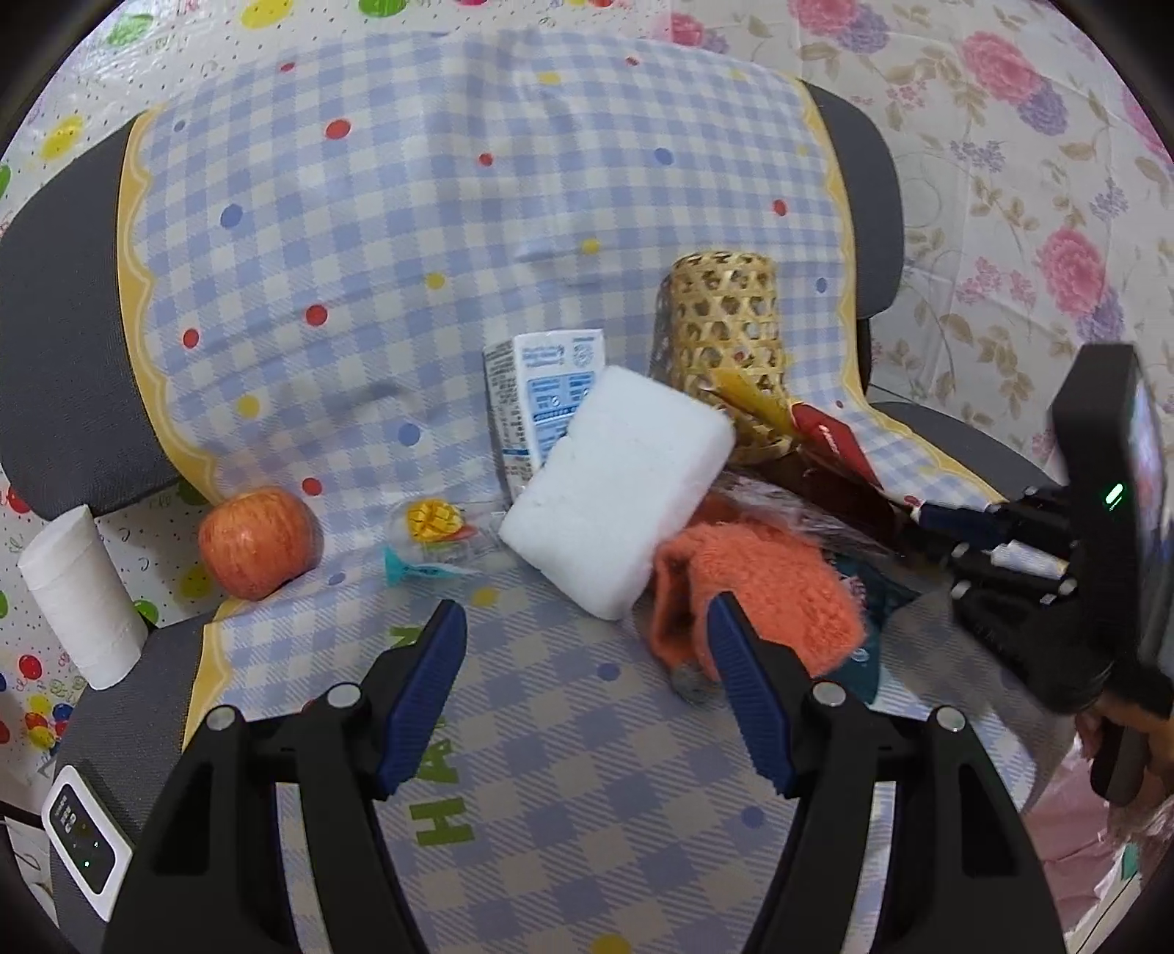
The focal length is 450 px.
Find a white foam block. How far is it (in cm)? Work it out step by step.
Pixel: (642, 452)
Edge pixels: (553, 584), (681, 393)
Apparent size = √((681 - 553)² + (584 - 393)²) = 230 px
Real size ≈ 10.3 cm
Distance from the camera = focal length · real size / apparent size = 450 · 10.3 / 230 = 20.2 cm
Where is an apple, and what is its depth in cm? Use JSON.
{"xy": [258, 541], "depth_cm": 21.6}
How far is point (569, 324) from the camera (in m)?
0.30
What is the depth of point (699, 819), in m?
0.12
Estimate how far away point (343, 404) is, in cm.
24.4
